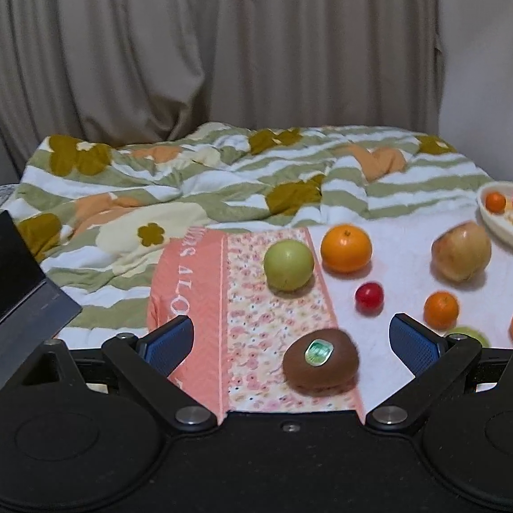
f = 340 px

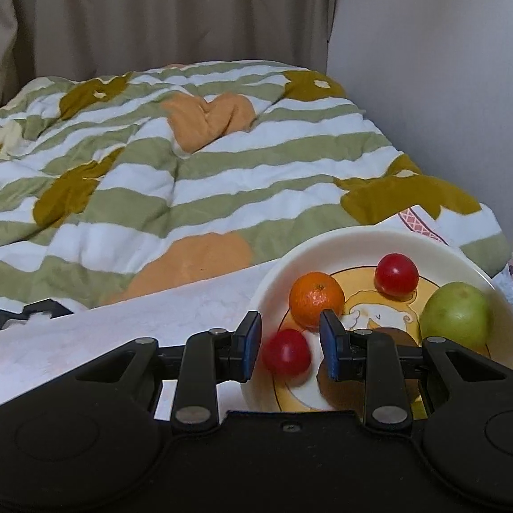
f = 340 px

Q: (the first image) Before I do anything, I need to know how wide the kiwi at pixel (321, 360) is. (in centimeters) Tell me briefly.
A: 6 cm
